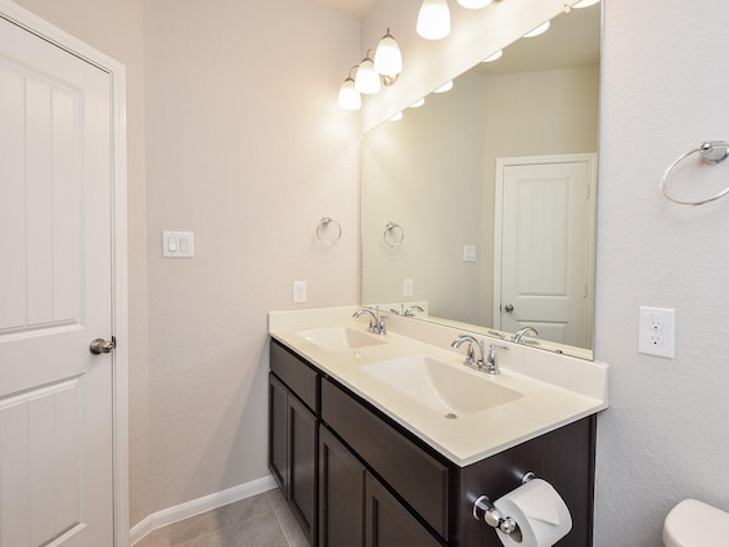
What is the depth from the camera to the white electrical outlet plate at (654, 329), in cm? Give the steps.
Edges: (656, 307), (657, 357)
Actual size parallel to the image plane ~ 12.5 cm
Apparent size = sqrt((657 - 656)**2 + (357 - 307)**2) = 50 px
Focal length ~ 360 px
Depth = focal length * actual size / apparent size = 360 * 12.5 / 50 = 90.0 cm
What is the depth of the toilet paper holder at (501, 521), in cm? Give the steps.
Edges: (528, 471), (505, 533)
Actual size parallel to the image plane ~ 13.7 cm
Apparent size = sqrt((528 - 505)**2 + (533 - 471)**2) = 66 px
Depth = focal length * actual size / apparent size = 360 * 13.7 / 66 = 74.7 cm
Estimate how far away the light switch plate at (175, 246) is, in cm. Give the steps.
Edges: (161, 244), (194, 244)
Actual size parallel to the image plane ~ 15.3 cm
Apparent size = 194 - 161 = 33 px
Depth = focal length * actual size / apparent size = 360 * 15.3 / 33 = 166.9 cm
